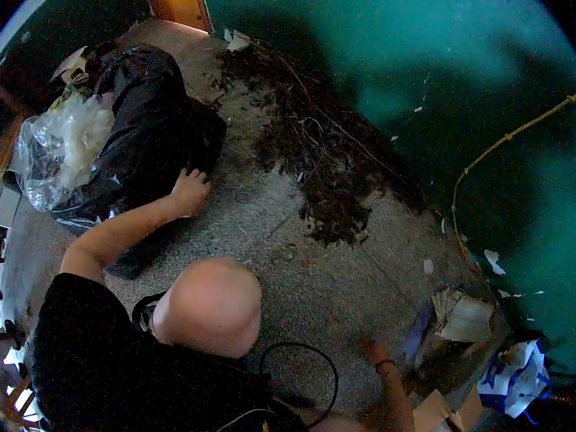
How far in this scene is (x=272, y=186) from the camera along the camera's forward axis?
0.648 meters

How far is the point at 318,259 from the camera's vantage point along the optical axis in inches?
24.14

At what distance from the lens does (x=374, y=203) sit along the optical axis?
645 mm

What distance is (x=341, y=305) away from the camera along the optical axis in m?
0.576

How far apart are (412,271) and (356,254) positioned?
0.201 m

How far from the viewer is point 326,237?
2.040 ft

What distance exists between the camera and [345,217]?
2.093 feet

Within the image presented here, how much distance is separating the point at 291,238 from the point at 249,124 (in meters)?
0.398

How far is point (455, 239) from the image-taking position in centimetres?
60.6

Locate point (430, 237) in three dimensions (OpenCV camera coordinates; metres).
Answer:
(0.471, 0.065, 0.622)

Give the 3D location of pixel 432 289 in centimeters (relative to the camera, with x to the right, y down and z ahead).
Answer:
(46.1, 22.8, 56.5)

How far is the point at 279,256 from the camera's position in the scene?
1.990ft

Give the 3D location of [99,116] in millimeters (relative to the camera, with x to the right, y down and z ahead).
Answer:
(-377, -208, 291)

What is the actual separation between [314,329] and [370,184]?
46.1 centimetres

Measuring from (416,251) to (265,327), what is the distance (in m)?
0.512

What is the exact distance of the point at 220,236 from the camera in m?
0.608

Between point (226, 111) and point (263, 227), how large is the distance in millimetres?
436
